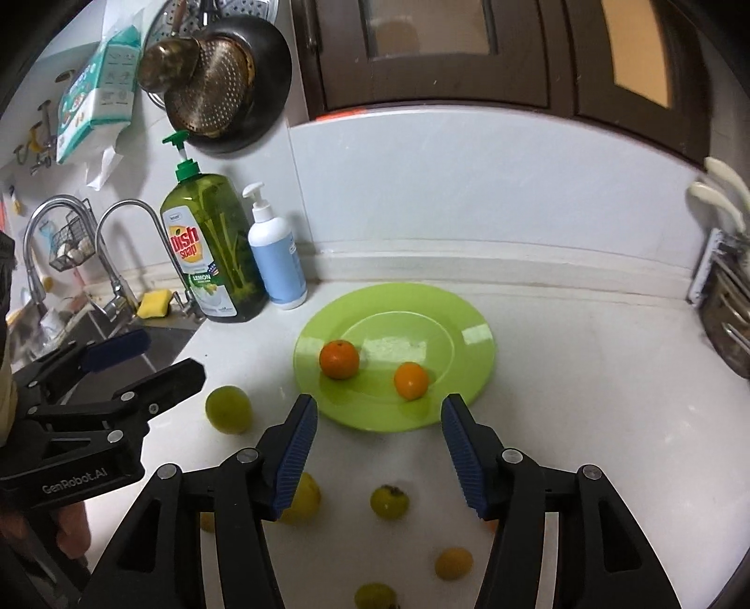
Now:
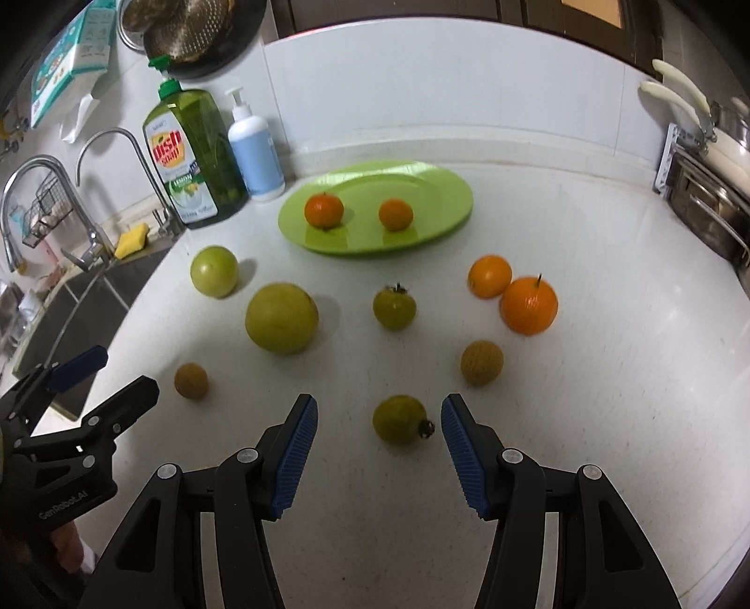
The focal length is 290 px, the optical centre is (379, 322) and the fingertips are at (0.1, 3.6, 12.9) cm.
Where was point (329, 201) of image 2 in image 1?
[344, 353]
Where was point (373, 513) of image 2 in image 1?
out of view
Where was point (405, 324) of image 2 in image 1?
[397, 518]
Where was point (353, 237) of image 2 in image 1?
[367, 402]
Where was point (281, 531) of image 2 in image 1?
out of view
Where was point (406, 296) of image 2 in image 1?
[401, 497]
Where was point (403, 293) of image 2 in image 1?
[399, 496]
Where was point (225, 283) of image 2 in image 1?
[238, 426]
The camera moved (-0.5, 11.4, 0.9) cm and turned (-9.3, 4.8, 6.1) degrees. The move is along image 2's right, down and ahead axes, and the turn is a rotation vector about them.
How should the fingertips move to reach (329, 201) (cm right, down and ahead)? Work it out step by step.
In image 1: (344, 353)
Lens distortion: too large to triangulate
Estimated depth ~ 27.3 cm
Right of the camera ~ -5.1 cm
Down from the camera ~ -12.2 cm
Offset = (right, down, depth) - fingertips = (-5.1, -12.2, 27.3) - (0.1, 3.6, 12.9) = (-5.2, -15.8, 14.4) cm
If I closed now, would that point be between the fingertips? no
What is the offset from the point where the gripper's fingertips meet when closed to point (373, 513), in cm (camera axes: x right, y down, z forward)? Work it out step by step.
In image 1: out of view, so can't triangulate
Estimated depth ~ 13.0 cm
Right of the camera ~ -0.3 cm
Down from the camera ~ 10.2 cm
Offset = (right, down, depth) - fingertips = (-0.3, 10.2, 13.0) - (0.1, 3.6, 12.9) = (-0.4, 6.6, 0.1) cm
If I closed now, would that point be between the fingertips? no
